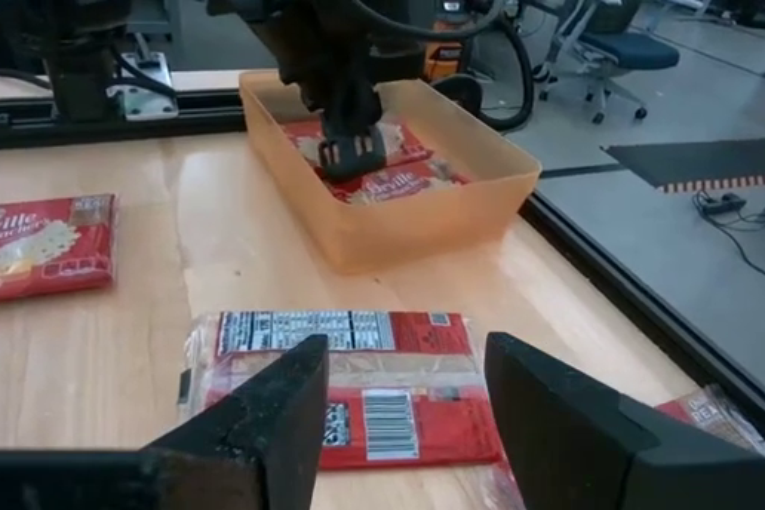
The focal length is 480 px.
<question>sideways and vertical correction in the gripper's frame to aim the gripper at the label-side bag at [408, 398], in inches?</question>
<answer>The in-plane displacement from the gripper axis to the label-side bag at [408, 398] amounts to 0.7 in to the right and 4.3 in down.</answer>
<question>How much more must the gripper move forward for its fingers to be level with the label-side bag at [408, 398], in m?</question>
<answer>The approach depth from the fingertips to the label-side bag at [408, 398] is about 0.132 m.</answer>
